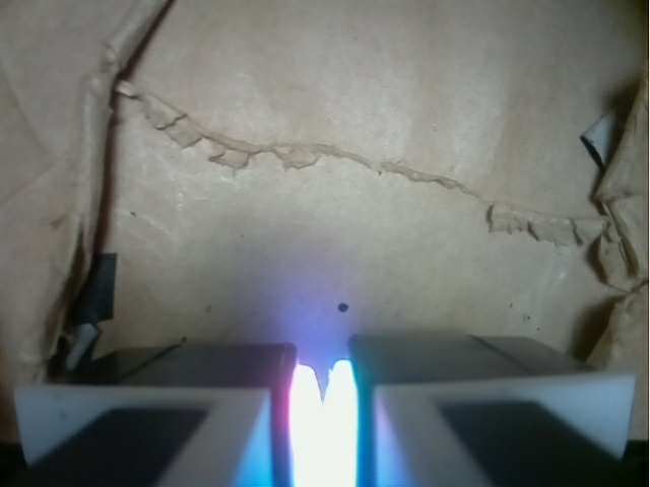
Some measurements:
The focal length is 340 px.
Give the depth of pixel column 375, row 177 relative to the camera. Roughly is fine. Write numbers in words. Answer: sixty-nine millimetres
Tell me if pixel column 371, row 207 is nearer to the camera than 50 millimetres. Answer: no
What distance is pixel column 542, row 19 from the camera at? Roughly is fine. Write numbers in words. Answer: sixty-eight millimetres
Report the depth value at pixel column 67, row 154. Roughly is fine. Write numbers in words. Answer: sixty-three millimetres
Guess how far pixel column 455, row 122 is from the lens. Roughly is fine. Write numbers in words. Answer: sixty-nine millimetres
Can you tell how far pixel column 218, row 286 is from the camera? Roughly is fine. Write numbers in words. Answer: sixty-eight millimetres
Distance from pixel column 131, row 41 to pixel column 218, row 286? Roughly is fine. Write numbers in words. Answer: fifty-three millimetres
Tell me how far into the scene pixel column 131, row 41 sits, measured from the camera. Roughly is fine. Write numbers in words. Answer: sixty-four millimetres
